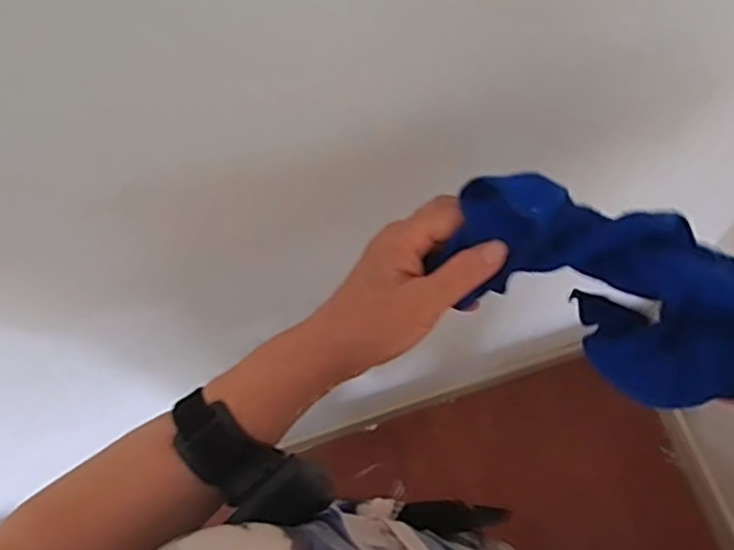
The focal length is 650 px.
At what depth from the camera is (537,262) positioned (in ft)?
1.202

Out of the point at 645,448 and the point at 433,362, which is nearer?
the point at 433,362

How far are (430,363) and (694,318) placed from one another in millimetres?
664

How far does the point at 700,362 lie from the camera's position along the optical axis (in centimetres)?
38.0

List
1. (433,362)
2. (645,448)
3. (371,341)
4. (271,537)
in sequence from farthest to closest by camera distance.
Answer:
1. (645,448)
2. (433,362)
3. (371,341)
4. (271,537)

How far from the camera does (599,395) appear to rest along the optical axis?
1.241 metres

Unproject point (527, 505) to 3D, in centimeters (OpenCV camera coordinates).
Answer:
(29.7, 42.7, 121.5)

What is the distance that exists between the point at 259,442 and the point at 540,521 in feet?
3.219

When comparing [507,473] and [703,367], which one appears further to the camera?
[507,473]

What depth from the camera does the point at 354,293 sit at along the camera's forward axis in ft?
1.200

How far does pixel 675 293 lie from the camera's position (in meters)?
0.388

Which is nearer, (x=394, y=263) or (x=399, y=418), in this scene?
(x=394, y=263)

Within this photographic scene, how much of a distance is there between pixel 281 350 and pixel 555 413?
3.323 feet

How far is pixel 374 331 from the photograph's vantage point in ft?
1.175

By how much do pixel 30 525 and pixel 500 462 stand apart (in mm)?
1042

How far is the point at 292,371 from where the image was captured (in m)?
0.360

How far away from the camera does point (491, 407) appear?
1289 mm

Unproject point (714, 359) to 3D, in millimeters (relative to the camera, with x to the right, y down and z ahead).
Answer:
(198, 48, 380)

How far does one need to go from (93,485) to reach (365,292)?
182 mm

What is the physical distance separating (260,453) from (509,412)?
0.990 metres

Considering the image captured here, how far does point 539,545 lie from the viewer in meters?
1.179

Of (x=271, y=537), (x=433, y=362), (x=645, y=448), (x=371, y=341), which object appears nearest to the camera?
(x=271, y=537)

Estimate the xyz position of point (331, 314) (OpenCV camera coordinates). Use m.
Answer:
(-0.020, 0.022, 0.366)
